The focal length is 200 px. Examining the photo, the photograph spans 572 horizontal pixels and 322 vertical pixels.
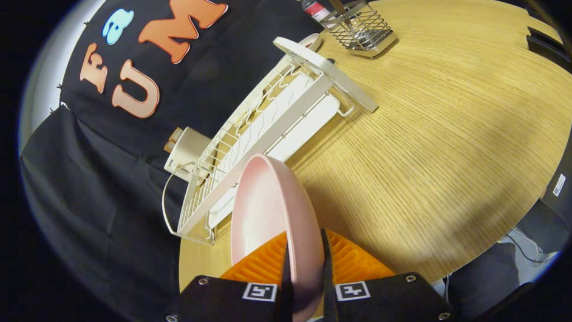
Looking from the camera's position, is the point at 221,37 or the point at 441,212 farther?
the point at 221,37

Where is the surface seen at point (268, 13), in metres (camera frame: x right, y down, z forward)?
(-0.084, -0.619, 0.537)

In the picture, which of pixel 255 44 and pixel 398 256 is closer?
pixel 398 256

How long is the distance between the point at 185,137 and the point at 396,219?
656 mm

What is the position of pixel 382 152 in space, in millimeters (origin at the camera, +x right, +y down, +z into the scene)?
(88, -9, 167)

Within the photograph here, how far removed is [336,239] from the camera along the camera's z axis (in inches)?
4.68

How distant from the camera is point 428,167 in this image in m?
0.122

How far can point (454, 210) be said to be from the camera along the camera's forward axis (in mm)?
91

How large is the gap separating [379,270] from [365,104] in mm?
176

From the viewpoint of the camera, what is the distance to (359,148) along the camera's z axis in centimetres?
19.3

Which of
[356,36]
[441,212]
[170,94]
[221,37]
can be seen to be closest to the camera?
[441,212]

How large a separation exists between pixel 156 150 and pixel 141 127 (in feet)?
0.539

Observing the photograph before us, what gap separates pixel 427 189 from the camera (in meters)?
0.116

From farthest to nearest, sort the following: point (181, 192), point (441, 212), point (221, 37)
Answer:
point (181, 192), point (221, 37), point (441, 212)

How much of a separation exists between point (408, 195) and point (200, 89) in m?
0.823

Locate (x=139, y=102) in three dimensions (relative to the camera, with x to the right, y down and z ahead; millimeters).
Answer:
(-683, -291, 692)

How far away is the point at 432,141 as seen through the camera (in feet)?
0.415

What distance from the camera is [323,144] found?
0.243 metres

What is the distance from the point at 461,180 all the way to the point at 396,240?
67 mm

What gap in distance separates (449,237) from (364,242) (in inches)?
2.66

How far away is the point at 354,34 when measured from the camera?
224mm

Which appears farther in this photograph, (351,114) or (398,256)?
(351,114)

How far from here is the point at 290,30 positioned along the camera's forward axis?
1.946 feet
